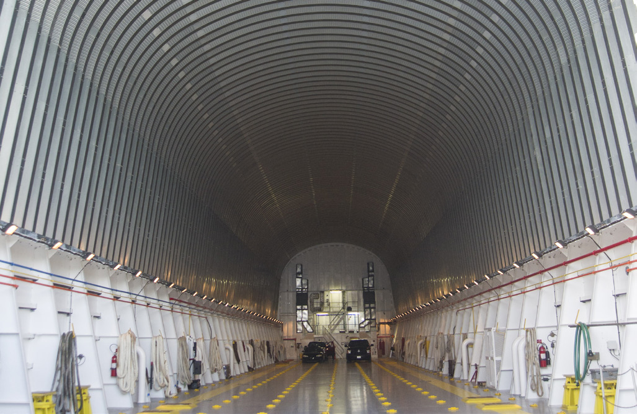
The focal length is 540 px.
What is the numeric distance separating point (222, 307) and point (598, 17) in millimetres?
21323

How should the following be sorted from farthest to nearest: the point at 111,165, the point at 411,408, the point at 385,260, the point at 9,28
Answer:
1. the point at 385,260
2. the point at 111,165
3. the point at 411,408
4. the point at 9,28

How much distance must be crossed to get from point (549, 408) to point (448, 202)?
1268cm

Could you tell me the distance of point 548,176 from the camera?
12555 mm

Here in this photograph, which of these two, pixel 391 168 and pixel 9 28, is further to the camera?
pixel 391 168

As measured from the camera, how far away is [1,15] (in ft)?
28.2

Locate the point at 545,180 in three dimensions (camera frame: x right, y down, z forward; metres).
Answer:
(5.42, -0.64, 12.78)

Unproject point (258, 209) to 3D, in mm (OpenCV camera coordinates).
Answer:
(-3230, 151, 29031)

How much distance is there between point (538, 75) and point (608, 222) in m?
3.87

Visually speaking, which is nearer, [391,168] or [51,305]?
[51,305]

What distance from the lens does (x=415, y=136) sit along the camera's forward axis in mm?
19422

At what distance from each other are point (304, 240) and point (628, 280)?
34.5 m

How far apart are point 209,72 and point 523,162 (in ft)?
28.8

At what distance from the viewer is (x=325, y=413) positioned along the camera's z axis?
10.6m

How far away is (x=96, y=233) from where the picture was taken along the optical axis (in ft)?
42.0

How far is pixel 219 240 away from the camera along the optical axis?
24.6 metres

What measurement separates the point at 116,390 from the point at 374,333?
3578 centimetres

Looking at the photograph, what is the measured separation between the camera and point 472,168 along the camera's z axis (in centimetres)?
1812

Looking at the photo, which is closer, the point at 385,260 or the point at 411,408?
the point at 411,408

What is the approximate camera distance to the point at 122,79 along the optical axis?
1266 cm

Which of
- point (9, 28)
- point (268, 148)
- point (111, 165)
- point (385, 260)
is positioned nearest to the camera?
point (9, 28)

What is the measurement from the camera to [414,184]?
957 inches

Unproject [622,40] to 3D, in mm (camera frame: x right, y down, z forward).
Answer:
(4854, -2660, 8547)
